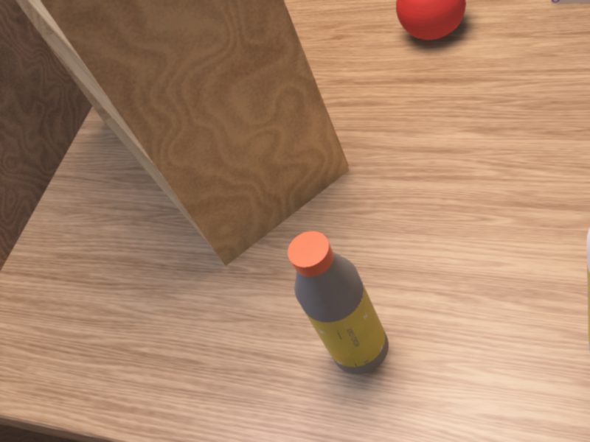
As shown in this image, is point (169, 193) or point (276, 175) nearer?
point (276, 175)

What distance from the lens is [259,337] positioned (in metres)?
0.69

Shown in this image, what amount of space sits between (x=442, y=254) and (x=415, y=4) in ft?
0.94

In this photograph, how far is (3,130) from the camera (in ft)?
2.75

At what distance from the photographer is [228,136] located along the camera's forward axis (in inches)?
25.90

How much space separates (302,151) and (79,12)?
0.26 m

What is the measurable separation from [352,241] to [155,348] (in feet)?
0.69

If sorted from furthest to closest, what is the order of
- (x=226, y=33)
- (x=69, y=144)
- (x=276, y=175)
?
(x=69, y=144)
(x=276, y=175)
(x=226, y=33)

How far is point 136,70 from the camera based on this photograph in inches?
22.46

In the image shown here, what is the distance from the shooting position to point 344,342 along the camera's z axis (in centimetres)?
59.2

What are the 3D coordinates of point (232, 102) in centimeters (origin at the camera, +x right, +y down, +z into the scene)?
(-5.2, -10.0, 63.9)

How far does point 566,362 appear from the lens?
0.59 meters

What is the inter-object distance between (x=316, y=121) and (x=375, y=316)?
0.20m

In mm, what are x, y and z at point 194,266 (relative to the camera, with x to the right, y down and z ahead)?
(-101, 45, 762)

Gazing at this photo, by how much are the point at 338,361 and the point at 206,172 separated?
19.9 centimetres

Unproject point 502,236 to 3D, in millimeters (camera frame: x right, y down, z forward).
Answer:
(184, 14, 673)

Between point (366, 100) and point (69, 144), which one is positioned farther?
point (69, 144)

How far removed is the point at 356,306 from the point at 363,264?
5.40 inches

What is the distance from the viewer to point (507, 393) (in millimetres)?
590

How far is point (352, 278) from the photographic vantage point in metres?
0.56

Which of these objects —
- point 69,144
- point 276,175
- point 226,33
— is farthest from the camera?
point 69,144

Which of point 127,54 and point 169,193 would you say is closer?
point 127,54

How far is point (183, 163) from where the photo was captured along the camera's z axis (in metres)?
0.65
